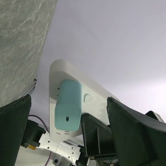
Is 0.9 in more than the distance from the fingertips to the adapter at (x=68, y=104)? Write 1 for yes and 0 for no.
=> 1
